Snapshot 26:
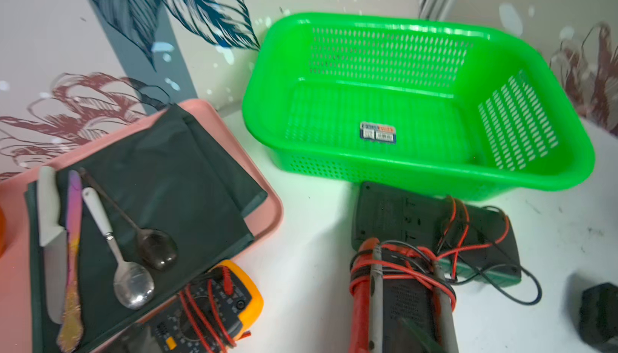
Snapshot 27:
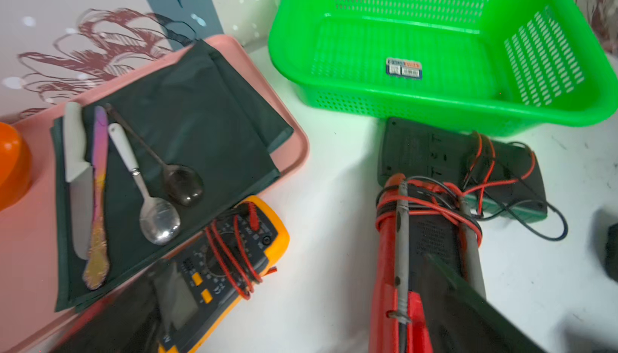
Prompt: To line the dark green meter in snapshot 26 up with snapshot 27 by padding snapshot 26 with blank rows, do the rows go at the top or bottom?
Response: Bottom.

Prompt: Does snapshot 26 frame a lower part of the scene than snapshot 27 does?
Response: No.

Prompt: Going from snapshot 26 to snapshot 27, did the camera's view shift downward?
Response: Yes.

